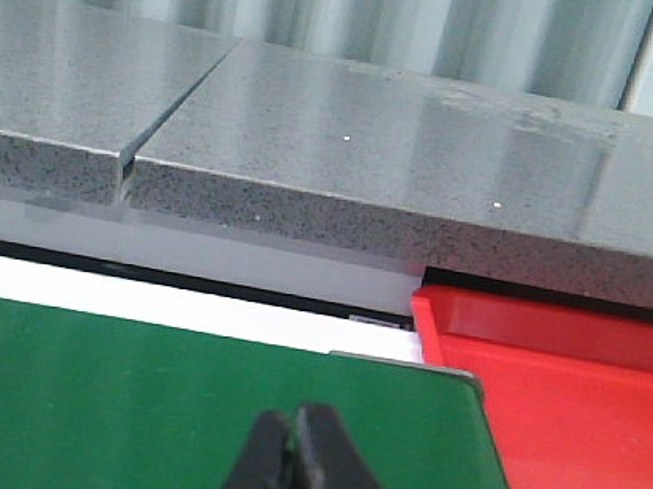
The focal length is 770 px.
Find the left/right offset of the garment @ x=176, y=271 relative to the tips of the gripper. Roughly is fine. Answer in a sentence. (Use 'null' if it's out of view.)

null

